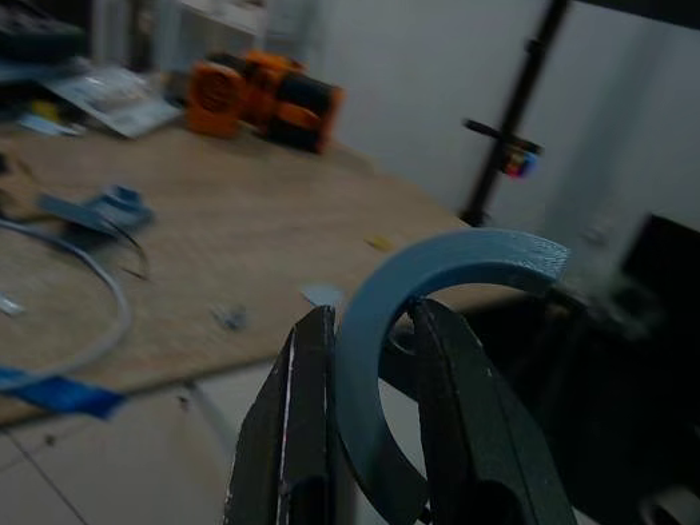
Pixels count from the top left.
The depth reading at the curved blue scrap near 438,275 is 10.6 cm.
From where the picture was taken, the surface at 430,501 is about 7.8 cm away.
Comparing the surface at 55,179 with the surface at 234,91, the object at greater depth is the surface at 234,91.
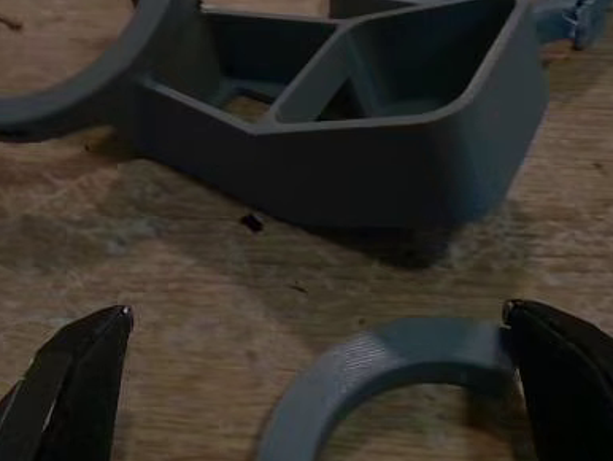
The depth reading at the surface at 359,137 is 10.6 cm.
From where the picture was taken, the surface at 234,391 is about 11.3 cm away.
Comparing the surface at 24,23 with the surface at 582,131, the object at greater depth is the surface at 24,23.
